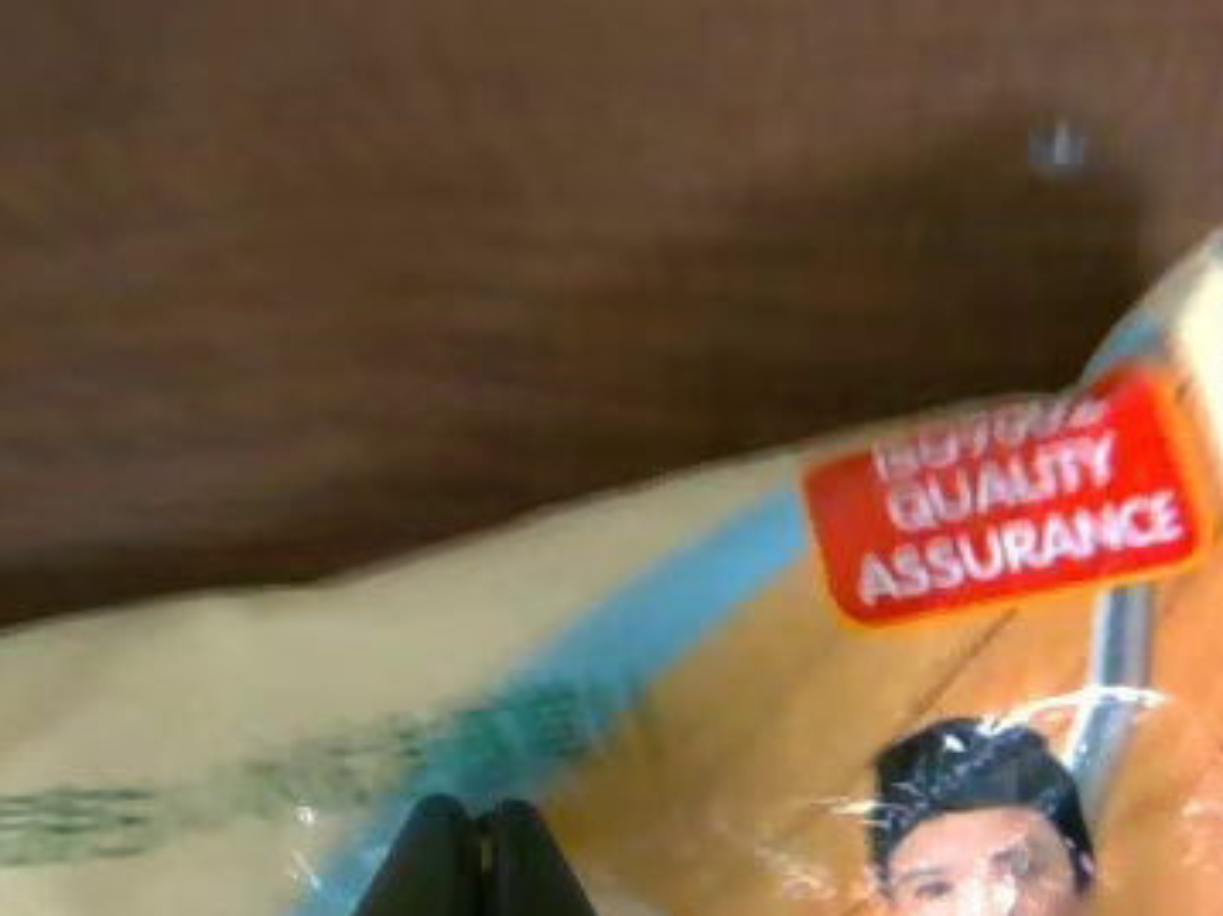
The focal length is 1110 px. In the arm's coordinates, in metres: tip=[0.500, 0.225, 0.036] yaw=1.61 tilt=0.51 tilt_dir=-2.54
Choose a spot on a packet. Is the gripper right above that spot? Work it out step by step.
Packet: at (886, 685)
Where the gripper would land: (562, 743)
Gap right in the picture ≈ 0.034 m
Gap up in the picture ≈ 0.015 m
Picture right, in the arm's axes = (cos(yaw), sin(yaw)) = (cos(1.61), sin(1.61)) = (-0.039, 0.999)
Picture up, in the arm's axes = (-sin(yaw), cos(yaw)) = (-0.999, -0.039)
Move = gap right × picture right + gap up × picture up = 0.034 × (-0.039, 0.999) + 0.015 × (-0.999, -0.039) = (-0.016, 0.033) m
Target = tip + move = (0.500, 0.225) + (-0.016, 0.033) = (0.484, 0.258) m
Distance to move = √((-0.016)² + 0.033²) = 0.037 m
Lined up (within 0.02 m)? 0.037 ≥ 0.02, so no
